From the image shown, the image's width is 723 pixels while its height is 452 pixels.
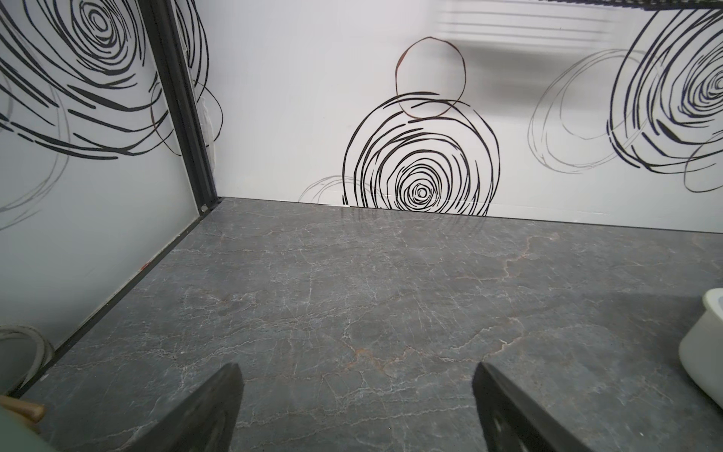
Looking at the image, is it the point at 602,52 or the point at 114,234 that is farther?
the point at 602,52

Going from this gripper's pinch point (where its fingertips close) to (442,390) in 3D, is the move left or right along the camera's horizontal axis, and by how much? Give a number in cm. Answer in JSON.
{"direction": "right", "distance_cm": 7.2}

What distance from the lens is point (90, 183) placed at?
300 millimetres

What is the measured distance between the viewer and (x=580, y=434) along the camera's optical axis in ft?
0.651

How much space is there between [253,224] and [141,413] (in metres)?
0.261

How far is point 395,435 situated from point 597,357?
225mm

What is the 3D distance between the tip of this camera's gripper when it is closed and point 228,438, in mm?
48

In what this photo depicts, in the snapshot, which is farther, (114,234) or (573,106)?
(573,106)

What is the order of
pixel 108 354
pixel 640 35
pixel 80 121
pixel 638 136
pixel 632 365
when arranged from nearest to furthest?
pixel 108 354
pixel 632 365
pixel 80 121
pixel 640 35
pixel 638 136

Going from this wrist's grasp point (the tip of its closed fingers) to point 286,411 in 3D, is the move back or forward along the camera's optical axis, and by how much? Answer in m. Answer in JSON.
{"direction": "forward", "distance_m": 0.102}

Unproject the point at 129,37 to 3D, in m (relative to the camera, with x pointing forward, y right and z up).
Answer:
(0.340, -0.309, 0.241)

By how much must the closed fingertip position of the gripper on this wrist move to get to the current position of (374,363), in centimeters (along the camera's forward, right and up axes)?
(13.9, 1.4, -6.7)

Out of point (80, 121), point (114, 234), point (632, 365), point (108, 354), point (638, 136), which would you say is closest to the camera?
point (108, 354)

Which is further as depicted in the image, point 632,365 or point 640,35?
point 640,35

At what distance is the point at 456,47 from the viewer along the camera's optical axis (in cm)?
41.2

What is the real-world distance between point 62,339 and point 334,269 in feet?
0.978

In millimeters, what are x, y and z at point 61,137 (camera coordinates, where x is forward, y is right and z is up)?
(271, -319, 92)

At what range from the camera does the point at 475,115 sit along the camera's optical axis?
0.458 m

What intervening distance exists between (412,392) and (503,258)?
0.258m

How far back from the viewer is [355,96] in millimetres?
451

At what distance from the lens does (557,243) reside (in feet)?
1.401

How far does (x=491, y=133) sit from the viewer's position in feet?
1.546

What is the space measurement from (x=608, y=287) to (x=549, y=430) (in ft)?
1.339

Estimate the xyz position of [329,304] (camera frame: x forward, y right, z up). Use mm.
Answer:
(289, -34, -81)

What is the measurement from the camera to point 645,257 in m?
0.412

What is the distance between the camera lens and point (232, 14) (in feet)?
1.326

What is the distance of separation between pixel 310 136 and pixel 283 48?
0.136 metres
